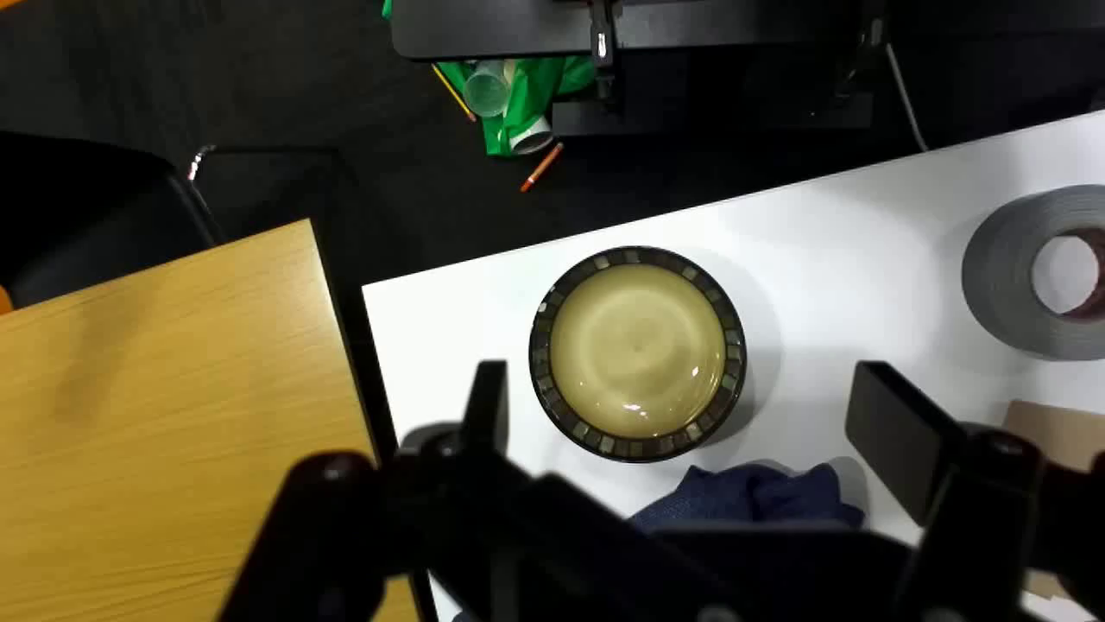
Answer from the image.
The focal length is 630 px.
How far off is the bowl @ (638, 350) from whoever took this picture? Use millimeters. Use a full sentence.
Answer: The range from the camera to the bowl @ (638, 350) is 635 millimeters.
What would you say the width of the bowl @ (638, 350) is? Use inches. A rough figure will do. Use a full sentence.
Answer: From the image, the width of the bowl @ (638, 350) is estimated at 8 inches.
